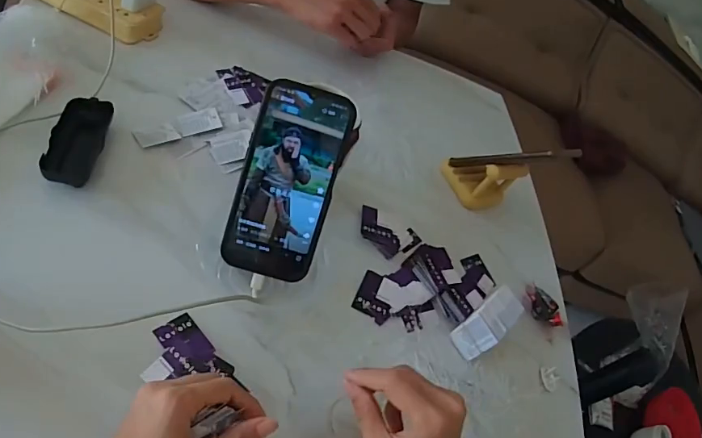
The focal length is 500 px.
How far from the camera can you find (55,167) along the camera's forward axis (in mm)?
415

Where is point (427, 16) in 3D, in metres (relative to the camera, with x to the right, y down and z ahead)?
(0.254, -0.616, 1.418)

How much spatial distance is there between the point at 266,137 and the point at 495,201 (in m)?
0.368

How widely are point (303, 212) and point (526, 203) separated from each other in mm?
399

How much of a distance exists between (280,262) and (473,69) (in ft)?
4.369

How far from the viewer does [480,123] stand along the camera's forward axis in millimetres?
774

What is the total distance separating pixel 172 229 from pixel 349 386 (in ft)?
0.709

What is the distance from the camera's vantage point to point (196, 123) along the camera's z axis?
0.521 metres

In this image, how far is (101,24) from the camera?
1.810 ft

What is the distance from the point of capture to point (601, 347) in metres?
2.064

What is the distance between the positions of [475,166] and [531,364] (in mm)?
265

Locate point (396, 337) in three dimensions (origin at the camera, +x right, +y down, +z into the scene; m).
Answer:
(0.046, 0.113, 0.471)

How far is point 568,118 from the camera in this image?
177.1cm

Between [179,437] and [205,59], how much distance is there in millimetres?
491

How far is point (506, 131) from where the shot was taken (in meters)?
0.805

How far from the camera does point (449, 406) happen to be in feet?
1.033

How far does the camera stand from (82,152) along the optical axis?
0.433m

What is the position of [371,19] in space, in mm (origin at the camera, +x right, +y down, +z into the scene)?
(37, -272, 641)
